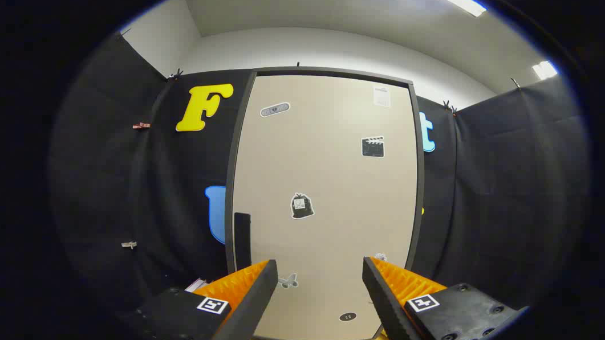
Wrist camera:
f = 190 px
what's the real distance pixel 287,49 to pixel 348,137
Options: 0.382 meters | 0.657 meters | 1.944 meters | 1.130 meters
1.130 meters
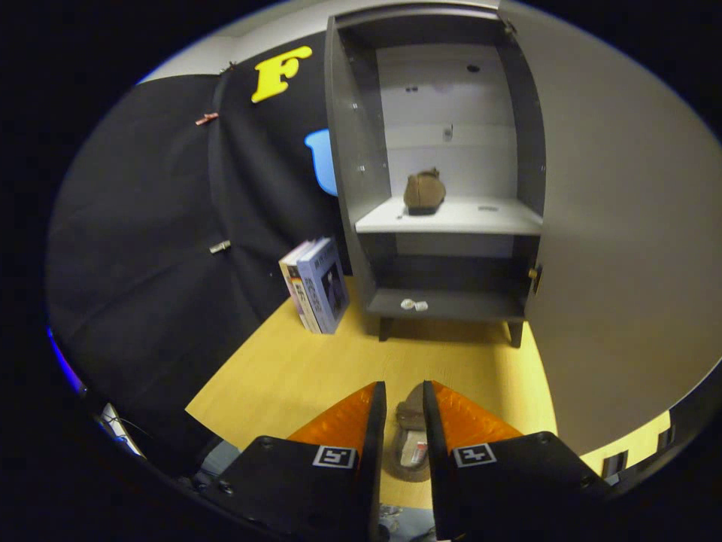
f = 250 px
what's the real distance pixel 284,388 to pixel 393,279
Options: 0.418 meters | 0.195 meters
0.418 meters
